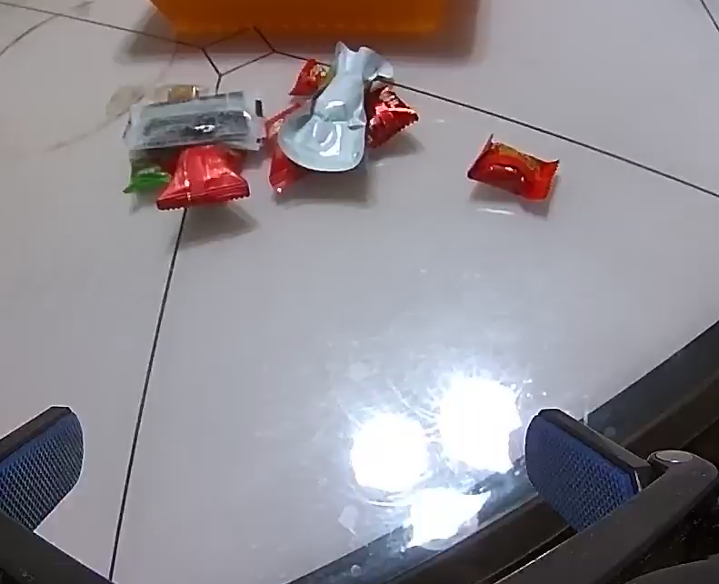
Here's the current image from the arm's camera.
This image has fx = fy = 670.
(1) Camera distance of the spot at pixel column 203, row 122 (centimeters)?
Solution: 40.4 cm
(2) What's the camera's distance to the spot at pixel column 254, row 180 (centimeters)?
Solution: 41.1 cm
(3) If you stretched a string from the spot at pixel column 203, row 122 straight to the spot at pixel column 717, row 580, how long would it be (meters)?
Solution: 0.394 m
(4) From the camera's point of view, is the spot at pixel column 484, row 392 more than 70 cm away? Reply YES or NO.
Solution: NO
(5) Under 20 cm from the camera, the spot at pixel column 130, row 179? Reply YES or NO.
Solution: NO
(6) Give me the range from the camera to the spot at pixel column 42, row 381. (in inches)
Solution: 13.8 in
